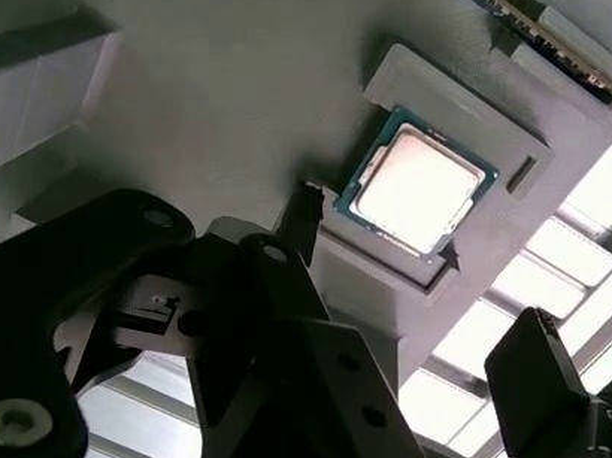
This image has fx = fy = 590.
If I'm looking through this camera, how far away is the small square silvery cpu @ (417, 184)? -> I'd say 17.9 cm.
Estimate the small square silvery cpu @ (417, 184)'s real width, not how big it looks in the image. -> I'd say 3.6 cm.
